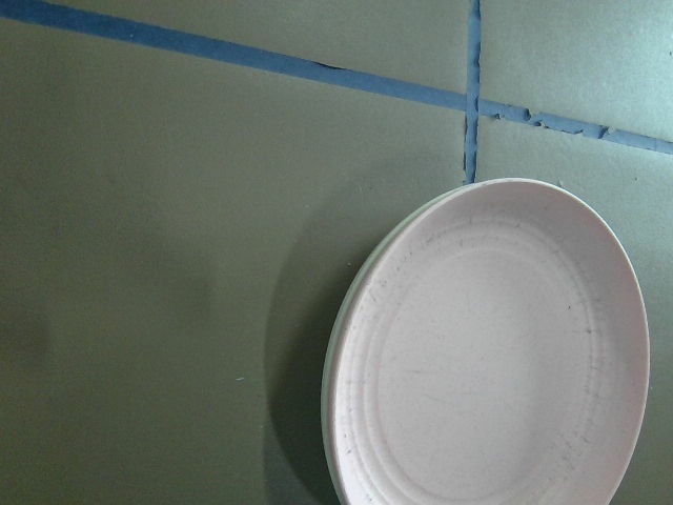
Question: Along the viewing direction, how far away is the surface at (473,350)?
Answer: approximately 285 mm

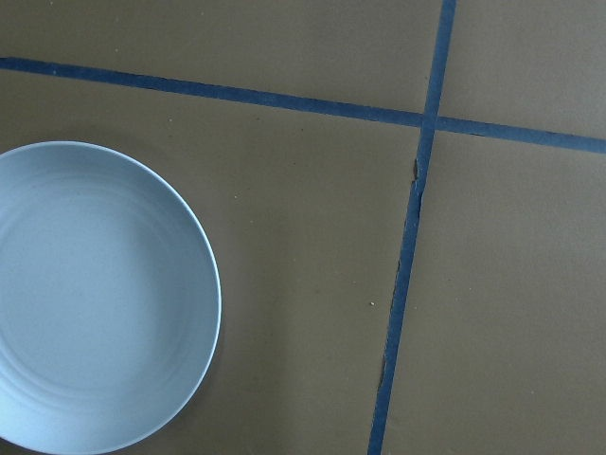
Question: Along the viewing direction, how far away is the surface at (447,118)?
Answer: approximately 324 mm

